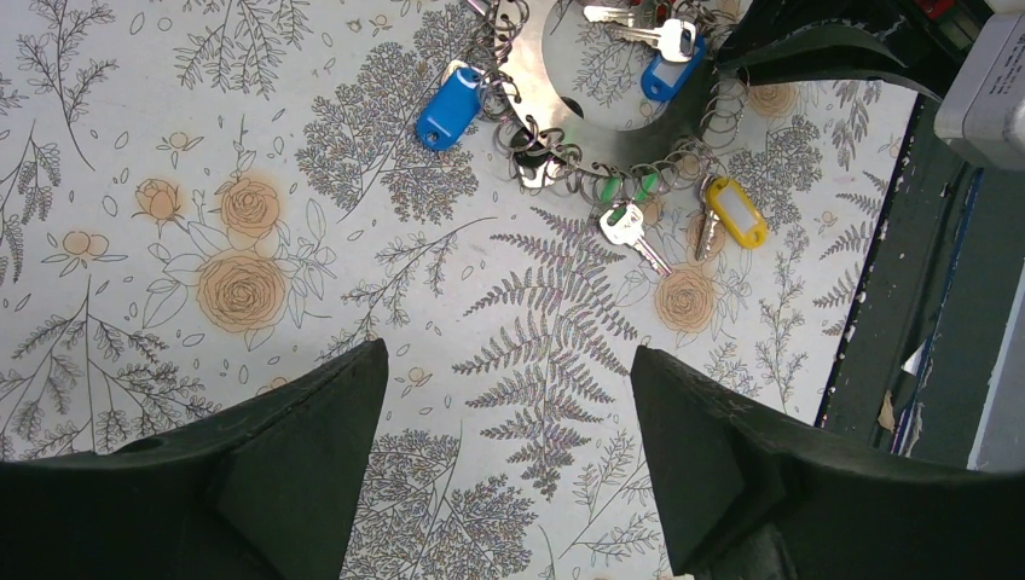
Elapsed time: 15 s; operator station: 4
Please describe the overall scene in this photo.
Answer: A curved metal piece carrying many small rings, keys and coloured tags is seen over a pale surface printed with flowers, ferns and leafy branches. Two dark gripper jaws enter from the bottom edge, and another dark gripping device reaches in from the upper right.
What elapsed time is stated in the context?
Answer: The stated elapsed time is 15 s.
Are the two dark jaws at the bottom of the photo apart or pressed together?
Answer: The two dark jaws are apart.
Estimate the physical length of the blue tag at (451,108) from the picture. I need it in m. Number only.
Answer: 0.047
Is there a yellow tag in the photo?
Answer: Yes, there is.
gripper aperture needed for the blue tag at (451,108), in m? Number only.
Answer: 0.022
